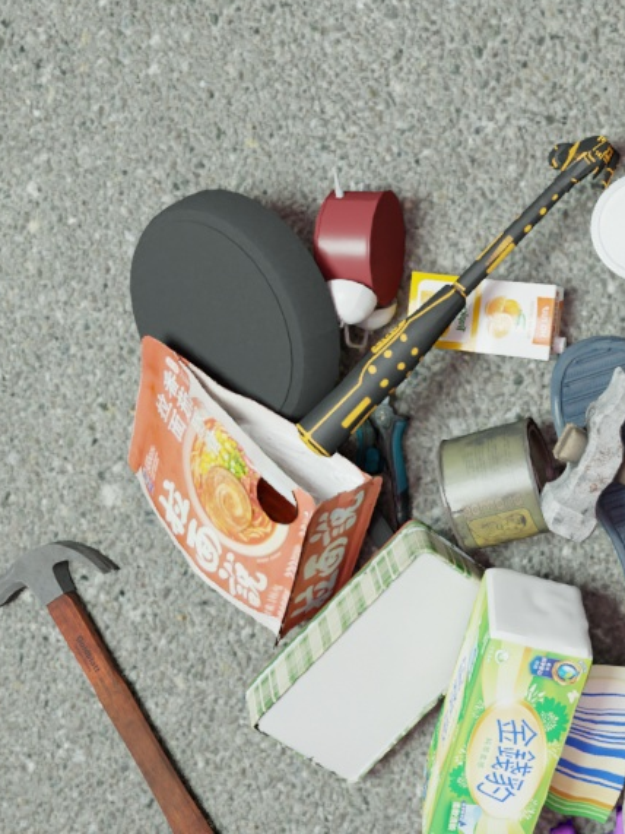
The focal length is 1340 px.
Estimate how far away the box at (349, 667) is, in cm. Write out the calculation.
Endpoints: (472, 559), (288, 747)
Actual size ≈ 20.5 cm
Size in the image = sqrt((472 - 288)^2 + (747 - 559)^2) = 263 px
Distance = focal length * actual size / size in the image = 1340 * 20.5 / 263 = 104.4 cm
